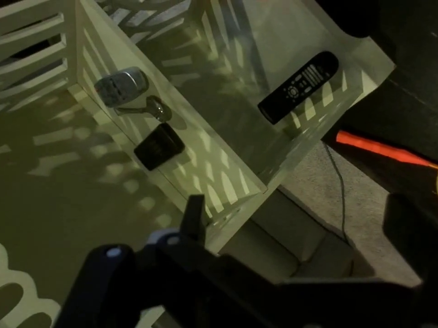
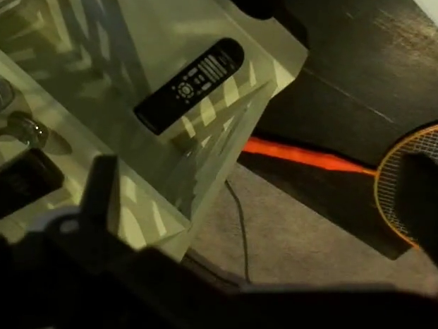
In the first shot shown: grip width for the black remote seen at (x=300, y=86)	5.3 cm
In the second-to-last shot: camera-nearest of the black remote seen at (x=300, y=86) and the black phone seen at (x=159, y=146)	the black phone
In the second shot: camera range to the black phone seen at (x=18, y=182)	57.4 cm
